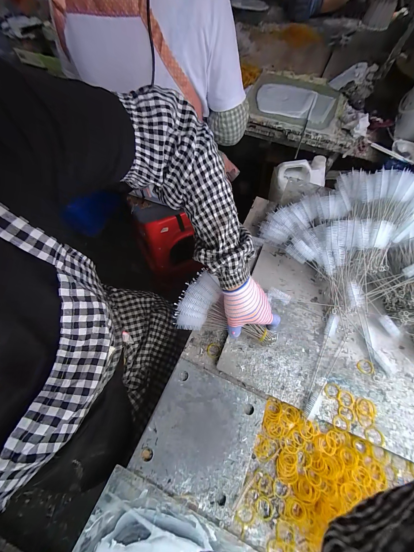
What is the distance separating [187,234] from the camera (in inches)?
36.65

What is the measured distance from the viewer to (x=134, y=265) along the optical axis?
1.504 meters

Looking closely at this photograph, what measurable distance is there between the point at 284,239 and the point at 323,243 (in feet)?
0.270

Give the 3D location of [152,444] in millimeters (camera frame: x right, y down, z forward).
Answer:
(-98, 304, 379)

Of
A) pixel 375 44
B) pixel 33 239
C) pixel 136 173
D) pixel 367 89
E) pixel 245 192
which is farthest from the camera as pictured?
pixel 245 192

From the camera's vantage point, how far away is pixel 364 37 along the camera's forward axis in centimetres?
94.6

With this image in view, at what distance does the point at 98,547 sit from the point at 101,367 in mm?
313

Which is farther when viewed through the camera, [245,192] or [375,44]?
[245,192]

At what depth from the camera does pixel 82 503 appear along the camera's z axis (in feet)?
2.741

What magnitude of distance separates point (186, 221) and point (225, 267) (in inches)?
24.51

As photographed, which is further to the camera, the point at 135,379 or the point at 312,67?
the point at 312,67

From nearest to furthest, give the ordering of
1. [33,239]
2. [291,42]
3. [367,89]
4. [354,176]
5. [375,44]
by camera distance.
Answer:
[33,239] → [354,176] → [367,89] → [375,44] → [291,42]

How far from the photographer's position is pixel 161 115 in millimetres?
241

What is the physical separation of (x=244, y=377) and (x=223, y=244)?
0.278 metres

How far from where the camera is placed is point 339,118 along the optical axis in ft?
2.549

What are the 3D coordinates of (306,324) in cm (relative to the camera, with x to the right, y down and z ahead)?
(22.0, 10.7, 47.0)

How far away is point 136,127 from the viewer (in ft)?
0.791

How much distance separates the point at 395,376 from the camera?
1.380 ft

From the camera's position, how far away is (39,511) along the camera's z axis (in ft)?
2.606

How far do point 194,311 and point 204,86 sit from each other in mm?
501

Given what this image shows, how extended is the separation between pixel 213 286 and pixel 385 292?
1.182 ft

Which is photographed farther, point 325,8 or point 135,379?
point 325,8

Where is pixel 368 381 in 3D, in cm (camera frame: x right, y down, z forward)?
(31.8, 20.8, 42.0)
